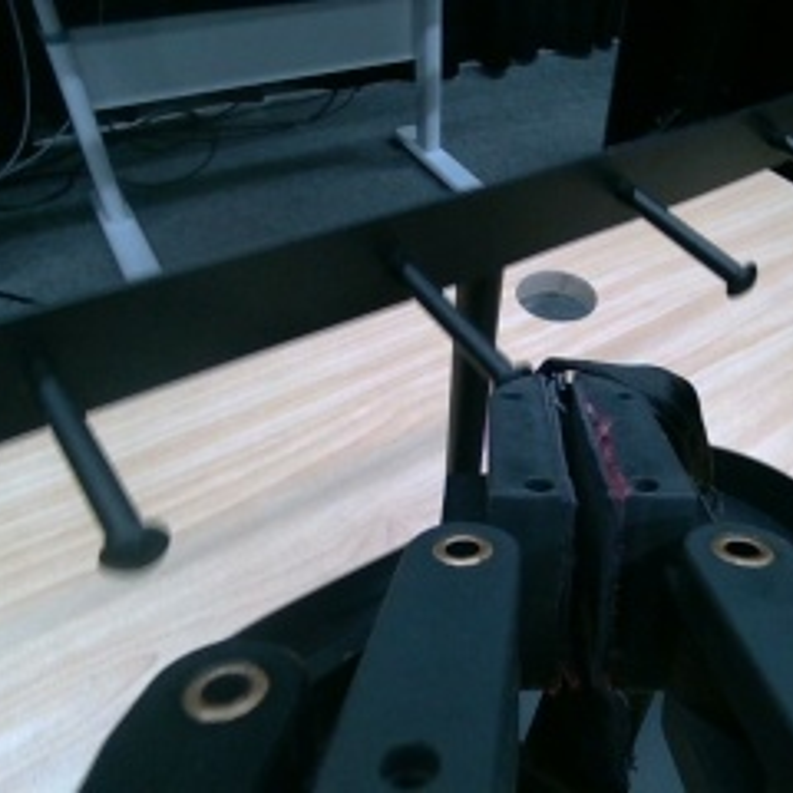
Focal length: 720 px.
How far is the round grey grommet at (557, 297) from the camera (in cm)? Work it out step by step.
Real size ≈ 4.9 cm
Edge pixels: (517, 297), (596, 297)
Size in pixels = 596 − 517 = 79 px
Depth = focal length × real size ÷ size in pixels = 720 × 4.9 ÷ 79 = 44.7 cm
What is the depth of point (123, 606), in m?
0.29
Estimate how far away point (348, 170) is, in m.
1.76
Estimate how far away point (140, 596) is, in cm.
28.9
